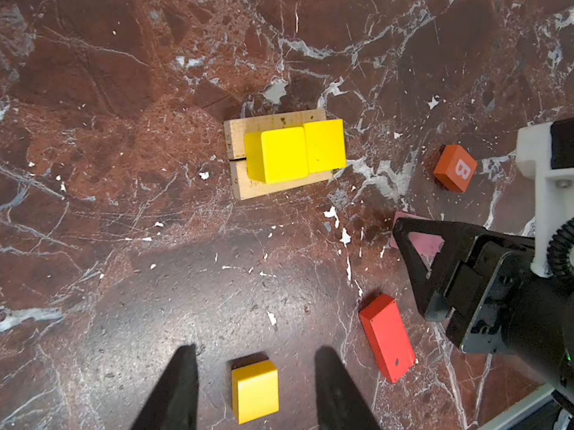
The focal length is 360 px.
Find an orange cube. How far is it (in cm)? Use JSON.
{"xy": [456, 166], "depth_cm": 32.4}
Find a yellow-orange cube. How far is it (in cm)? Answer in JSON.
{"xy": [254, 380], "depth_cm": 25.4}
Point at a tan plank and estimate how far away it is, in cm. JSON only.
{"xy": [247, 189], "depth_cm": 24.8}
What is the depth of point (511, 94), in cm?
37.3
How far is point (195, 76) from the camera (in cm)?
24.6
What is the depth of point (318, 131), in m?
0.233
